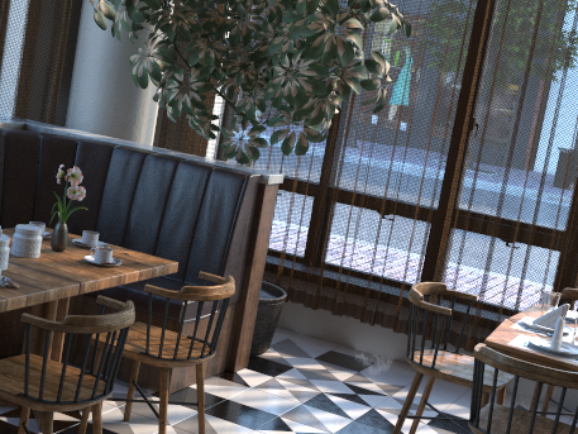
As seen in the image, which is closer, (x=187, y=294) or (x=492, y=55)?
(x=187, y=294)

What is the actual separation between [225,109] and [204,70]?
3.71 feet

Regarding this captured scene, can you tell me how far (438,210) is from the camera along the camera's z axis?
734 centimetres

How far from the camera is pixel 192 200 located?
20.3 ft

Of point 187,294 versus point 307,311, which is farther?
point 307,311

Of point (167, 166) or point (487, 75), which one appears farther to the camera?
point (487, 75)

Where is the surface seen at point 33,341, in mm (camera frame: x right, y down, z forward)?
(-1196, 582, 5176)

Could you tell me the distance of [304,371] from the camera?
670 centimetres

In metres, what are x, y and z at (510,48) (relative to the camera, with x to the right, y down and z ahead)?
(1.31, -1.00, 6.80)

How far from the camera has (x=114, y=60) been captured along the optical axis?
7.08 meters

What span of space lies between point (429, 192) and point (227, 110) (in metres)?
1.49

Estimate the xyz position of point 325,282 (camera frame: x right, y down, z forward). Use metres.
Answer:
(0.23, 0.43, 7.38)

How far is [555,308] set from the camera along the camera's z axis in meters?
5.56

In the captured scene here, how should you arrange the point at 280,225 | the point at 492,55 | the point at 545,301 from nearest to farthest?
the point at 545,301 < the point at 492,55 < the point at 280,225

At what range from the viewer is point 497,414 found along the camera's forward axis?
16.0ft

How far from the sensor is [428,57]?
7.01 meters

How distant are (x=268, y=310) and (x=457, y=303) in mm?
1191

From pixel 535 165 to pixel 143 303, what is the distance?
252 cm

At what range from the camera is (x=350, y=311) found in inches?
288

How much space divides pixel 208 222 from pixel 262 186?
376 mm

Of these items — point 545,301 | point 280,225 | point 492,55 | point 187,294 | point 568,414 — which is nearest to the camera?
point 187,294

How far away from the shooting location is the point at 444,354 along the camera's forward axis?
225 inches

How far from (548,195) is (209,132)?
2068mm
